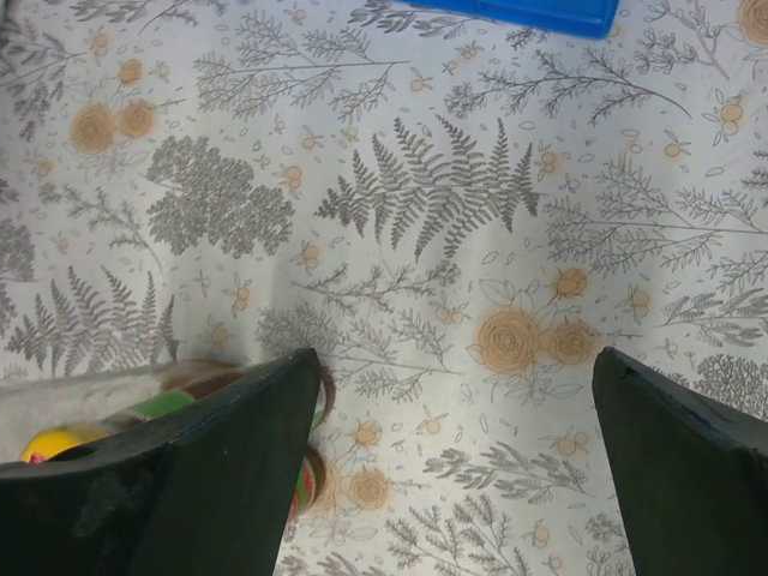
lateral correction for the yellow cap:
Left: 14.3 cm.
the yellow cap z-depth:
18.7 cm.
